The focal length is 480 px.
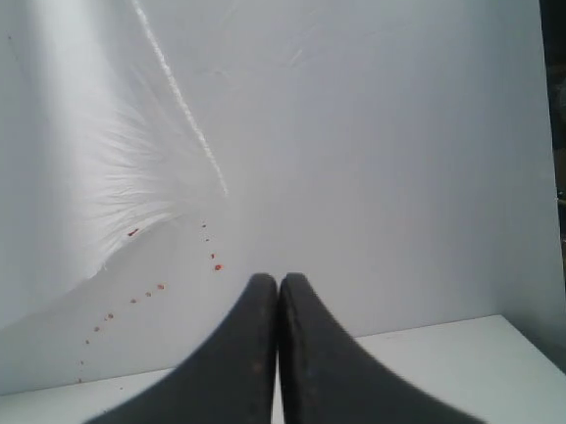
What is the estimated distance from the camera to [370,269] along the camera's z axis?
68.8 centimetres

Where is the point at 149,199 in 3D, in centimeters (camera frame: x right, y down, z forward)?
(-17.6, -1.7, 63.3)

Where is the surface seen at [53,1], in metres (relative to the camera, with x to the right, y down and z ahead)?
(-0.261, -0.240, 0.541)

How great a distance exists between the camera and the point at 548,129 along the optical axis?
64.1cm

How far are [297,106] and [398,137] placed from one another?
0.139 meters

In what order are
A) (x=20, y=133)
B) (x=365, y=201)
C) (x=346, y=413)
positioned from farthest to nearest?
(x=365, y=201)
(x=20, y=133)
(x=346, y=413)

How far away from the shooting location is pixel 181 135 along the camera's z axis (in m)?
0.624

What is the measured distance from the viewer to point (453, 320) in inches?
28.00

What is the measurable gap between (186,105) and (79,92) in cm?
12.8

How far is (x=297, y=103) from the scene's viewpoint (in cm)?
62.3

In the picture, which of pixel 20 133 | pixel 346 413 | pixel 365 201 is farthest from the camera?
pixel 365 201

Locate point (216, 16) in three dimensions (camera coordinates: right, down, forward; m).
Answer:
(-0.082, -0.243, 0.592)

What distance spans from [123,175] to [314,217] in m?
0.258

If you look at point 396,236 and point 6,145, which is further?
point 396,236

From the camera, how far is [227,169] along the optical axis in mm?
644

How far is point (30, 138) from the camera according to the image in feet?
1.861

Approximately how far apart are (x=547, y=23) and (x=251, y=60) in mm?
371

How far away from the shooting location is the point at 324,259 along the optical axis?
682 millimetres

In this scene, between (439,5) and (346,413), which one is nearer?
(346,413)

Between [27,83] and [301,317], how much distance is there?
22.47 inches

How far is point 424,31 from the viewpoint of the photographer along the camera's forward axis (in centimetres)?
60.5

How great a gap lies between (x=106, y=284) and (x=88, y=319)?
0.061 m
